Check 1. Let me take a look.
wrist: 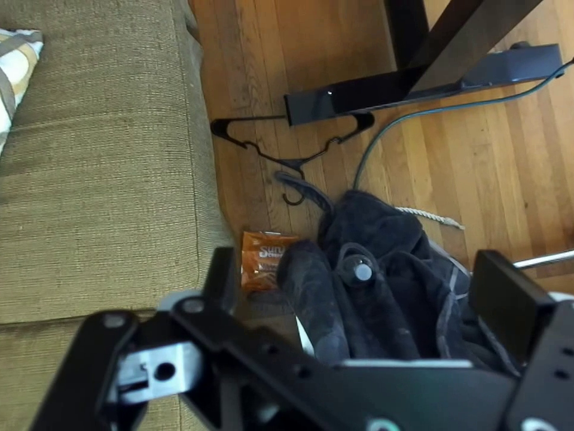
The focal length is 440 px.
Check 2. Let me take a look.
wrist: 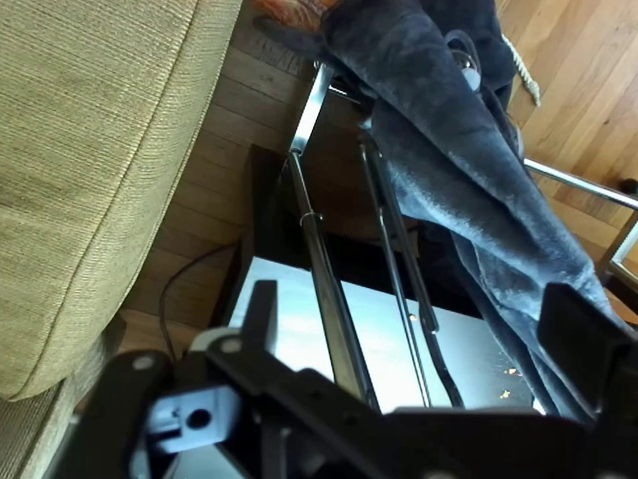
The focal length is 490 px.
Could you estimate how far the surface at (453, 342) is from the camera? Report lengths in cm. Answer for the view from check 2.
I'd say 59.9 cm.
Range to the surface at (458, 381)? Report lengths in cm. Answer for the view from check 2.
The depth is 62.8 cm.
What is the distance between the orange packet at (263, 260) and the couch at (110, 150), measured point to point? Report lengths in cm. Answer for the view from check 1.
I get 52.1 cm.
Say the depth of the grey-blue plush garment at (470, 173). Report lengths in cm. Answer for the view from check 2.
I'd say 33.3 cm.
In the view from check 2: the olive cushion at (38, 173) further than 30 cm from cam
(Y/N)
Y.
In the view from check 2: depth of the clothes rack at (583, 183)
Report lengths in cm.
Maybe 91.4 cm.
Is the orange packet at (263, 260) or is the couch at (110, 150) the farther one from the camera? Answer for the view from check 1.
The orange packet is further away.
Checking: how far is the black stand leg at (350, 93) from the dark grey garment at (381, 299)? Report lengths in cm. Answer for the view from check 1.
Around 49.5 cm.
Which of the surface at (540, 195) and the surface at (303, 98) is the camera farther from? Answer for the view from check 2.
That's the surface at (303, 98).
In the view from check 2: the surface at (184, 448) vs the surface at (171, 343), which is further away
The surface at (171, 343) is farther.
